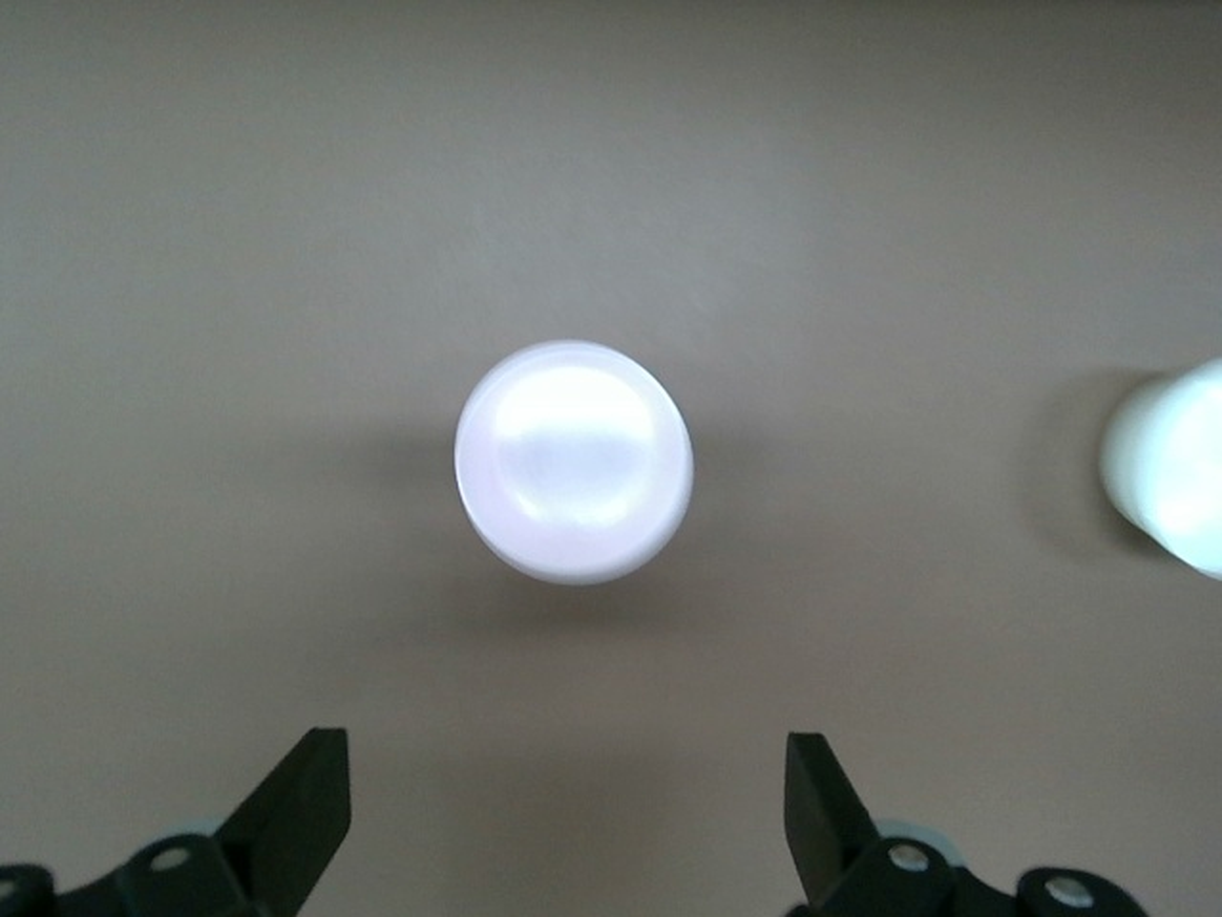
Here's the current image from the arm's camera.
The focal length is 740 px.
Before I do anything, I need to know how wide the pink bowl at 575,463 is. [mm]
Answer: About 129 millimeters, judging by the image.
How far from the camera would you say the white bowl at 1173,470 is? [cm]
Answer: Estimated at 40.1 centimeters.
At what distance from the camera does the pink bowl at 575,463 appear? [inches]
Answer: Around 16.3 inches.
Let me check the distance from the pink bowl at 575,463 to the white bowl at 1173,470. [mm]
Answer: The distance is about 327 millimeters.
